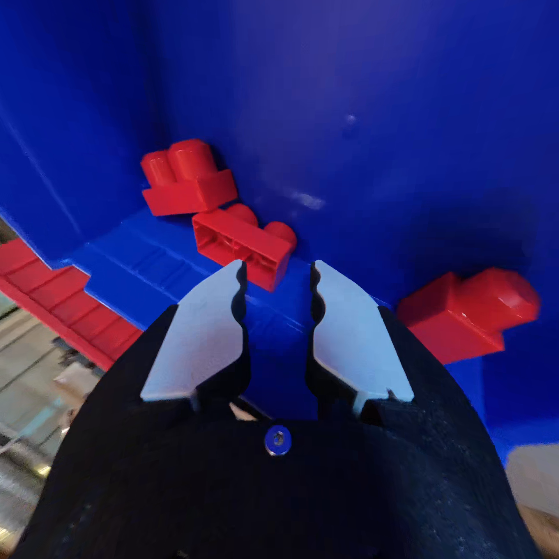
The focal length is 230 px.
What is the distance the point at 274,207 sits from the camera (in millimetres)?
161

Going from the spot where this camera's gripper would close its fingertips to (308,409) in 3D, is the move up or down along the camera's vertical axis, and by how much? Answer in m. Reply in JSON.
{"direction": "down", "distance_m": 0.078}

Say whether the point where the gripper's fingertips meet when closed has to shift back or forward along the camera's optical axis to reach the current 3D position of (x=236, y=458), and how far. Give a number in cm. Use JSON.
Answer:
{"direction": "back", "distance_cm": 9.7}

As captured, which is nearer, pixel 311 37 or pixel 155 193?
pixel 311 37

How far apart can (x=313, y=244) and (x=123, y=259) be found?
132 mm

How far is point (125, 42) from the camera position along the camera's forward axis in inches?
5.14

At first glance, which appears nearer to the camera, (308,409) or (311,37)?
(311,37)

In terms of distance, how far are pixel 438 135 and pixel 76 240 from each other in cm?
21.6

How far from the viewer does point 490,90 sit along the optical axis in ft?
0.27

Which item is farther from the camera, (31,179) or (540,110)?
(31,179)

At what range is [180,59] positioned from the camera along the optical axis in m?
0.13

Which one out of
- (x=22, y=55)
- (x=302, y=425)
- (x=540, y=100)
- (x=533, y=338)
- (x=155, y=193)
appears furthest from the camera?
(x=155, y=193)

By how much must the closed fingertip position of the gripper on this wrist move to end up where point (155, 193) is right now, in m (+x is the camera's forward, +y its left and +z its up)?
(0.018, 0.086, 0.051)

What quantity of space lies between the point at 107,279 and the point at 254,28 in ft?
0.52

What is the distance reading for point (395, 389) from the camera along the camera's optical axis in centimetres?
6.4

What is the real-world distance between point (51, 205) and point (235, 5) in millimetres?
143

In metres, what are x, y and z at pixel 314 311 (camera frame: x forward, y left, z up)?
(0.108, -0.016, -0.015)

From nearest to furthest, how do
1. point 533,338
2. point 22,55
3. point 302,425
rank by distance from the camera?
point 302,425
point 22,55
point 533,338

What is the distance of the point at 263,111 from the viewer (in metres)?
0.12

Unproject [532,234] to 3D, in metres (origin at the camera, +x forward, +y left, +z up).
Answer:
(0.102, -0.110, 0.020)

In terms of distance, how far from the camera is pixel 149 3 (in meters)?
0.12

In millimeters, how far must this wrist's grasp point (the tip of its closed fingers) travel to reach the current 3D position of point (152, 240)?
100

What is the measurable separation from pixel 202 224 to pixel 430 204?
126 mm

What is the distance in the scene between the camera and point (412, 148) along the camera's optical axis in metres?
0.10

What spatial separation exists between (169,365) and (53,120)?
0.486ft

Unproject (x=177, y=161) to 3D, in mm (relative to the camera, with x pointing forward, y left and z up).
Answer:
(138, 60, 70)

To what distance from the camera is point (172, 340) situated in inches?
3.05
